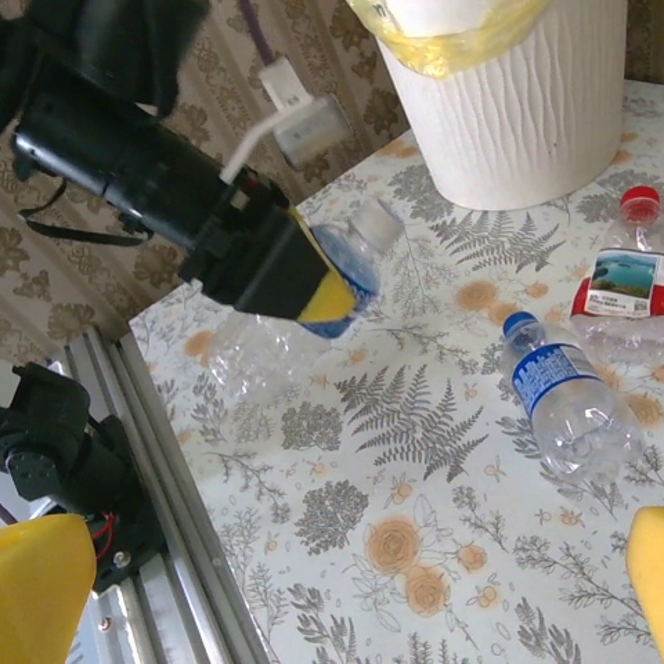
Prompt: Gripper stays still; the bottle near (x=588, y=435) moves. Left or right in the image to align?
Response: left

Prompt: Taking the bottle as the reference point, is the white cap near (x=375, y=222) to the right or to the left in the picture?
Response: left

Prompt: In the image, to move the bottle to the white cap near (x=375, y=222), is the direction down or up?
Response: up

